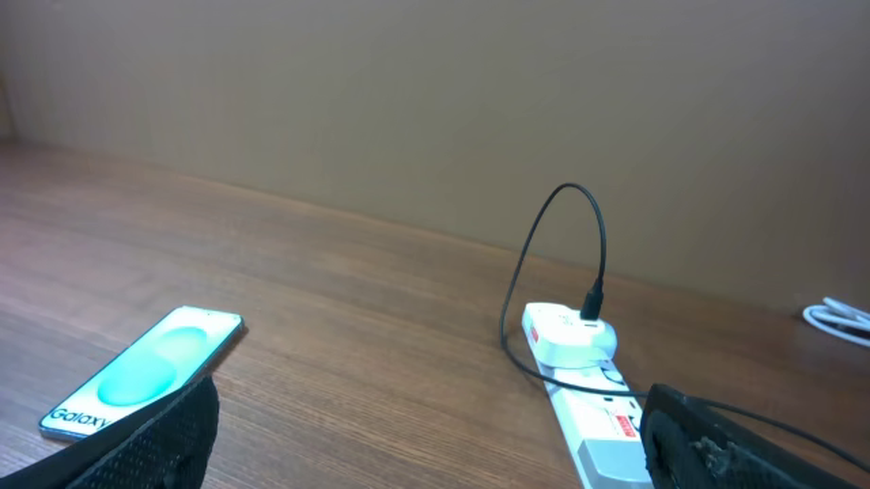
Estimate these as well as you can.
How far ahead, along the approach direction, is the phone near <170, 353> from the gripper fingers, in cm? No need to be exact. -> Around 21cm forward.
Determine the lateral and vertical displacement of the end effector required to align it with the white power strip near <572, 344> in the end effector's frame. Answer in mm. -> It's 112mm to the right and 149mm down.
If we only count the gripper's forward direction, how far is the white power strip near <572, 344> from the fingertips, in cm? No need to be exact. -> About 22cm.
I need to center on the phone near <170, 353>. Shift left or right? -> Left.
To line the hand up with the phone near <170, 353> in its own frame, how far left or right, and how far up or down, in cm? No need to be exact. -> Go 21cm to the left and 16cm down.
